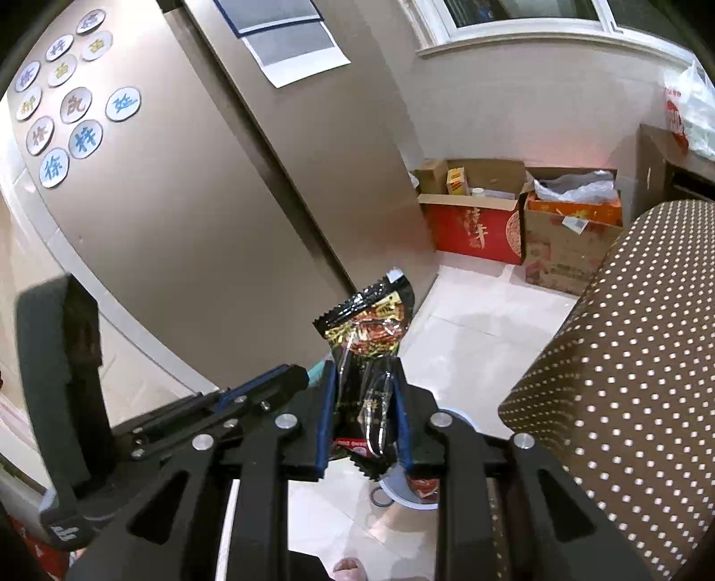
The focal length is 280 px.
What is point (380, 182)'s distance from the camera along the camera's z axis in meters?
0.797

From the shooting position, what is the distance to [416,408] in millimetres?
86

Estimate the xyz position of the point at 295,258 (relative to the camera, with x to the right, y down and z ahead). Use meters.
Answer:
(-0.157, -0.096, 0.645)

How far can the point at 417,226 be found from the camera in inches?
39.40

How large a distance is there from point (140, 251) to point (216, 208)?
177mm

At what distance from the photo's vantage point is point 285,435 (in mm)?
71

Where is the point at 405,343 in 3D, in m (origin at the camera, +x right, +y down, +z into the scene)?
(0.174, 0.173, 1.037)

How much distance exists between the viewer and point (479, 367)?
84.5cm

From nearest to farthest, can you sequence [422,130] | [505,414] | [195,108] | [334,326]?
[334,326], [505,414], [195,108], [422,130]

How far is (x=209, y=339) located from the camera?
530 mm

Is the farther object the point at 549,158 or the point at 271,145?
the point at 549,158

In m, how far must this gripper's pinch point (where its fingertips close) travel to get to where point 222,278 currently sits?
0.495

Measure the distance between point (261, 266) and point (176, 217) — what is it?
224 mm

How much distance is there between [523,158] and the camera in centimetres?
86.3

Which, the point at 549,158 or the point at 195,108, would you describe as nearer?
the point at 195,108

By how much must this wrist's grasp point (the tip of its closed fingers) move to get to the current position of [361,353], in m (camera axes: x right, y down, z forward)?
(0.000, -0.013, -0.012)

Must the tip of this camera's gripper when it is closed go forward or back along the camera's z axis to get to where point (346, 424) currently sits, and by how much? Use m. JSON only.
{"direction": "back", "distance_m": 0.031}

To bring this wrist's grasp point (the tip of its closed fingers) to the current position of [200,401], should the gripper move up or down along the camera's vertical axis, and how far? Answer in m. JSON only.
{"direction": "down", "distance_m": 0.030}

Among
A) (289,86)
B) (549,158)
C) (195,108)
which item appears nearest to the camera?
(195,108)

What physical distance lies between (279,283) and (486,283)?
32.89 inches

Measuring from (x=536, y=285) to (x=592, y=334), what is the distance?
3.223 feet

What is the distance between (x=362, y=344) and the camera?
4.72 inches

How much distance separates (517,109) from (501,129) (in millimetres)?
122

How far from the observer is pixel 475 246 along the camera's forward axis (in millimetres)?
1128

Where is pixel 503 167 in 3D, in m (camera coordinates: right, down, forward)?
(0.597, -0.549, 0.938)

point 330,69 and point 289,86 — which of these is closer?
point 289,86

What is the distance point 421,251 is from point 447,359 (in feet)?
1.400
